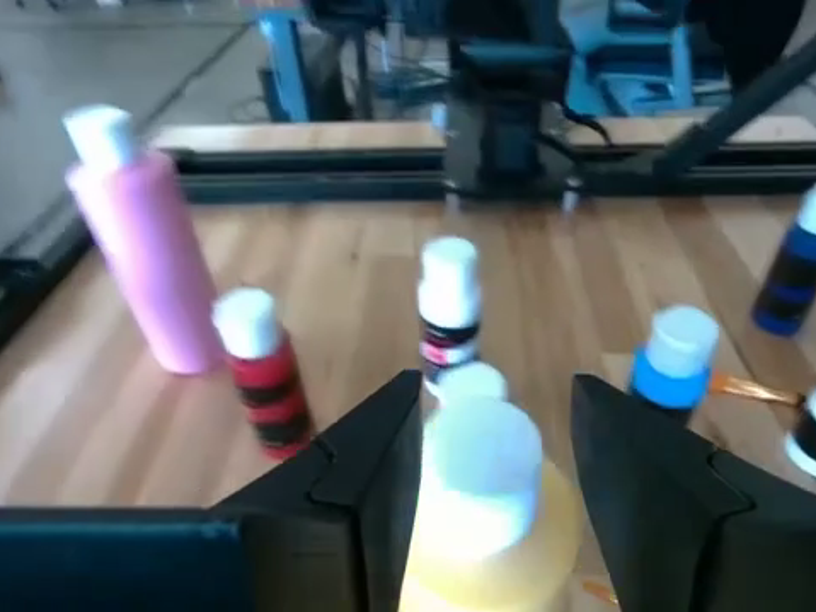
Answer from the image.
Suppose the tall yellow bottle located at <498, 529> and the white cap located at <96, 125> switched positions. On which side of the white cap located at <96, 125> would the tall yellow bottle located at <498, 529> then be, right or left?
left
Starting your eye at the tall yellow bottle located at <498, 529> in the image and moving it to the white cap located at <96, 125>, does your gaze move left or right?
left
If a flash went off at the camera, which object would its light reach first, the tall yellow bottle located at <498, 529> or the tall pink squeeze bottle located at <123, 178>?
the tall yellow bottle
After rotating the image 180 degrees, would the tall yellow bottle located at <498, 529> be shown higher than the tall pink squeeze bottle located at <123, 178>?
yes
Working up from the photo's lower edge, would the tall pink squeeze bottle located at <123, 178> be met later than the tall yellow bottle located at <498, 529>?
yes
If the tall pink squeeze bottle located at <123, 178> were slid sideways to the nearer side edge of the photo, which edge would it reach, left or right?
left
